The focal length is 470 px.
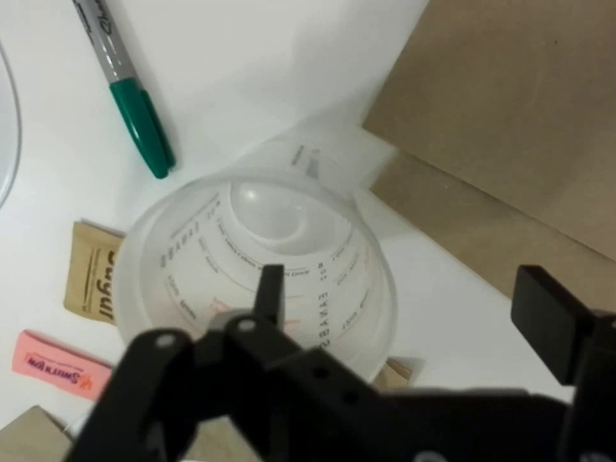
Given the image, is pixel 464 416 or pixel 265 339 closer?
pixel 464 416

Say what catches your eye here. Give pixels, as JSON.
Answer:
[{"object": "cup", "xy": [185, 275]}]

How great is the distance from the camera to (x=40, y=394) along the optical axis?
317mm

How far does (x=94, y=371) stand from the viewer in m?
0.30

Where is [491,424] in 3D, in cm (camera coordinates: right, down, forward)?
(3.4, 3.6, 8.7)

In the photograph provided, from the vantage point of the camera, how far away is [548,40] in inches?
8.35

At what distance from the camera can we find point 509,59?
21.6cm

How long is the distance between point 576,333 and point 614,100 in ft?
0.49

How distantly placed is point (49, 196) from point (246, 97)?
0.12 meters

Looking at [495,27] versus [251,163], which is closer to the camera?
[495,27]

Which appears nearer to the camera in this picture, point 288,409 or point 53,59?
point 288,409

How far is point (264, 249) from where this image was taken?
24.7 cm

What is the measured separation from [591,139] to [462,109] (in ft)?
0.21

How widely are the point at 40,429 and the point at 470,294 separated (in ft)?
0.98

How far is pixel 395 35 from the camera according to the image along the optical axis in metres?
0.22

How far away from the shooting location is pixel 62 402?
12.52 inches

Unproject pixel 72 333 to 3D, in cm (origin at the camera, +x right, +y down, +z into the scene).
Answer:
(-14.7, 6.4, 29.6)

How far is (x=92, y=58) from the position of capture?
0.755 feet
